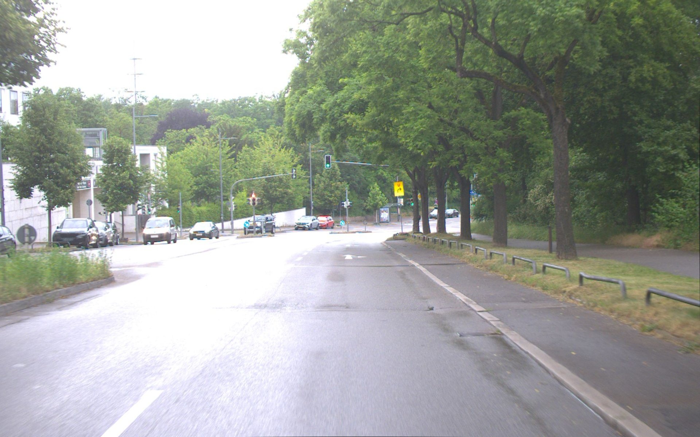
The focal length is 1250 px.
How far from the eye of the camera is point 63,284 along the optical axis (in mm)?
21117

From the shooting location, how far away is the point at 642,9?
30.7 meters

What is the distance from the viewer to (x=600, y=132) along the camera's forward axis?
130 feet

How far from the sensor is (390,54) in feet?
118

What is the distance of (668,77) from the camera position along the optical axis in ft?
124

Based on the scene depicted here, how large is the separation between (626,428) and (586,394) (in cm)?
158

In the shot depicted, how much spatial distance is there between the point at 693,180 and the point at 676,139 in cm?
132

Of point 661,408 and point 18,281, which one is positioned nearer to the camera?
point 661,408

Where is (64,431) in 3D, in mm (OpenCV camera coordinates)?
(-1905, 1453, 8407)

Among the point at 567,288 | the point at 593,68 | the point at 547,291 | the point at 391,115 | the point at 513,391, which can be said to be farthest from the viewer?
the point at 391,115

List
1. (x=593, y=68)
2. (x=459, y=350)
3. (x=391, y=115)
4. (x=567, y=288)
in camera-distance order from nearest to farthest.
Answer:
(x=459, y=350)
(x=567, y=288)
(x=593, y=68)
(x=391, y=115)

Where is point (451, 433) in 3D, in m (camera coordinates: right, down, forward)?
(0.71, 1.48, 8.47)

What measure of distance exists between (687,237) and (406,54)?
9.40m

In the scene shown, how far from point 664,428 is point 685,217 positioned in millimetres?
28831

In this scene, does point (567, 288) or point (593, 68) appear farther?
point (593, 68)

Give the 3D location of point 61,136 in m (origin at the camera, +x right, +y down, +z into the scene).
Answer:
(-14.81, -3.98, 64.62)

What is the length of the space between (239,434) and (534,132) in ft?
108

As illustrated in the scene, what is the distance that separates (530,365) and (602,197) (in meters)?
37.2

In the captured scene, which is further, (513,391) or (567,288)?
(567,288)

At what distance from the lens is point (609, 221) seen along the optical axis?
47.8 meters

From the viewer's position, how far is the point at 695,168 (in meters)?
38.4

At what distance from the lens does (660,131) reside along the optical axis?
124 ft

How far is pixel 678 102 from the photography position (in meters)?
39.3
